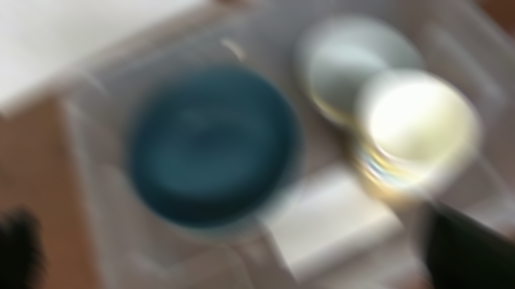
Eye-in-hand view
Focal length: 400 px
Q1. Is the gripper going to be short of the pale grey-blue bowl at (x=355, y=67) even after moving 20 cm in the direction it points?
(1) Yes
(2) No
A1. (1) Yes

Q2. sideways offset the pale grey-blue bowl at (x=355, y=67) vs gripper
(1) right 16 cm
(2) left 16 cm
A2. (1) right 16 cm

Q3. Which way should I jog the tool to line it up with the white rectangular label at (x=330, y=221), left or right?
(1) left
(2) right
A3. (2) right

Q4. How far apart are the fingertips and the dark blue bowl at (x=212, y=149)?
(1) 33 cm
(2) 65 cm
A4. (1) 33 cm

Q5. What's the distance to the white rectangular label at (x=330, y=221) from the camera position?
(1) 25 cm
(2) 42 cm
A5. (2) 42 cm

